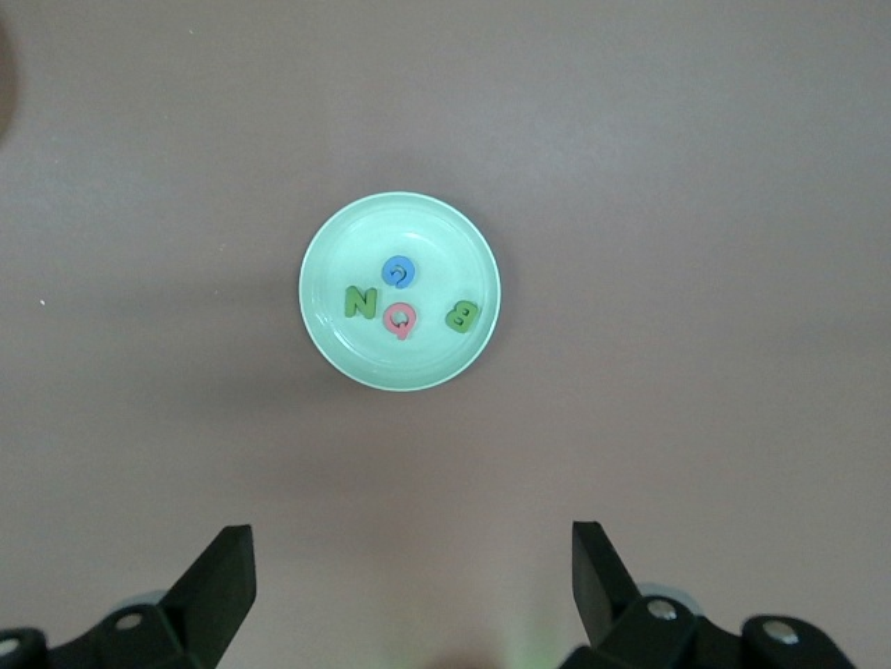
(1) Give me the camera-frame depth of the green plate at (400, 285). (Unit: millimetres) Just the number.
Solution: 548
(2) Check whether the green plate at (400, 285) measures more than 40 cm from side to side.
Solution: no
